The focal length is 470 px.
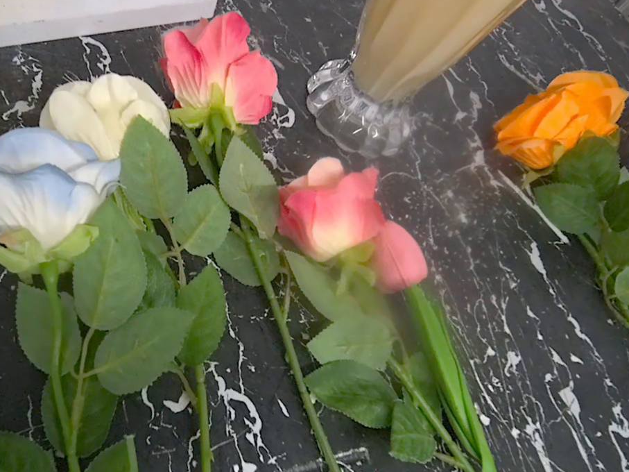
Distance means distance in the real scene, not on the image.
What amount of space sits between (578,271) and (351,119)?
22.5 centimetres

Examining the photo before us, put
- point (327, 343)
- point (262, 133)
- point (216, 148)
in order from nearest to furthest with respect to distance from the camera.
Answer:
point (327, 343) → point (216, 148) → point (262, 133)

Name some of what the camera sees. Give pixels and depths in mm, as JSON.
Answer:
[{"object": "pink flowers", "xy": [329, 209], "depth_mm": 289}]

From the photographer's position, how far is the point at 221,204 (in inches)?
11.13

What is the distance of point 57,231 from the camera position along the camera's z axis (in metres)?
0.203

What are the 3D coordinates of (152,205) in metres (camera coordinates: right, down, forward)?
(-0.095, -0.017, 0.261)

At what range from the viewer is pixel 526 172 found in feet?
1.599

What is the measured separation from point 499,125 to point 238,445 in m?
0.368

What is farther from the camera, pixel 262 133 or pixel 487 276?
pixel 487 276

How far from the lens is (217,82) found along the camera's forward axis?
0.313m

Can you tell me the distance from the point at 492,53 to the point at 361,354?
0.393 m

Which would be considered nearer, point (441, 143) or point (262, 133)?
point (262, 133)

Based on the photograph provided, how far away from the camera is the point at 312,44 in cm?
44.6

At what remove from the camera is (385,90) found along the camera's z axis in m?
0.381

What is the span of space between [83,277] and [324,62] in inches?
11.89

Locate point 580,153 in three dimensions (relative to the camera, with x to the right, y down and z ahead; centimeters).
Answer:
(20.8, -5.9, 45.6)

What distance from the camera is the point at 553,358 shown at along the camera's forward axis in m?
0.386

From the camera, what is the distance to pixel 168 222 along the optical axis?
26.0 centimetres
